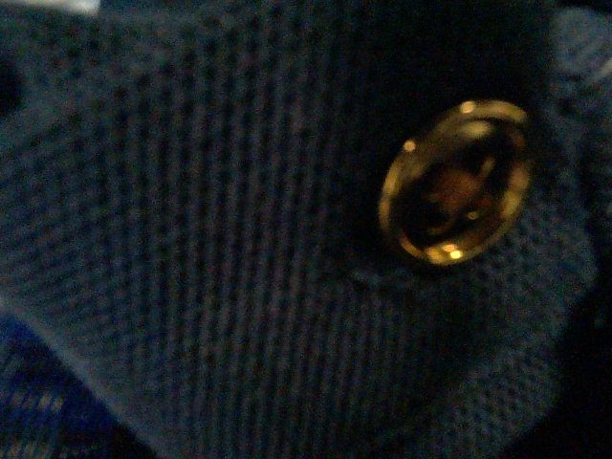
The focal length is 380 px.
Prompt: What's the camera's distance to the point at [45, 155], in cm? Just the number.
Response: 5.0

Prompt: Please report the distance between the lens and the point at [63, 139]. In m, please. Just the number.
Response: 0.049

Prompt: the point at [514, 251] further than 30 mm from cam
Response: Yep

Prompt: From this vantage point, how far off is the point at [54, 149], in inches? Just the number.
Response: 1.9

